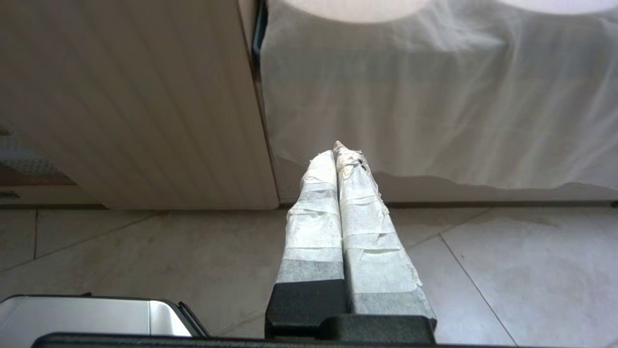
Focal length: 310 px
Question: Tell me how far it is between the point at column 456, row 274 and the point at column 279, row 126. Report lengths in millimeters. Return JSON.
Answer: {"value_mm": 503}

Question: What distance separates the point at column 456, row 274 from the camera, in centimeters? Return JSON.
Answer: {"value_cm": 66.7}

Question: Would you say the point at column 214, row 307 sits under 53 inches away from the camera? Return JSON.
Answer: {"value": true}

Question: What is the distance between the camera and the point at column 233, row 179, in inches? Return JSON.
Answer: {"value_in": 23.9}

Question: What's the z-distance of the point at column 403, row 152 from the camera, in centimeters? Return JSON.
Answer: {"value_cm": 52.9}

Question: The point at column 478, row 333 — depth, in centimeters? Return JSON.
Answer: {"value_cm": 60.8}

